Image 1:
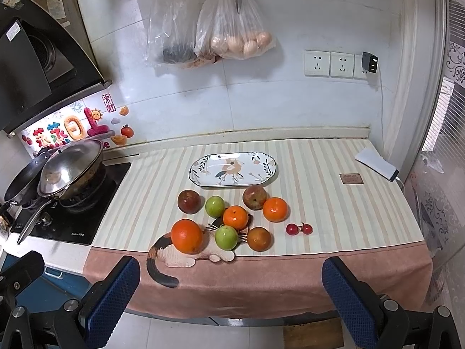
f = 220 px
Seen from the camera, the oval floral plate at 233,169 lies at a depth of 0.714 m.
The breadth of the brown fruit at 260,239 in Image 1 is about 0.062 m.
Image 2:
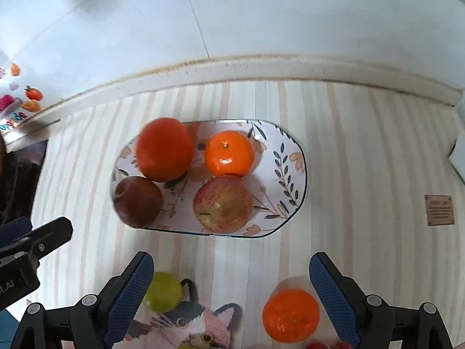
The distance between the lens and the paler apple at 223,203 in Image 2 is 0.216 m.
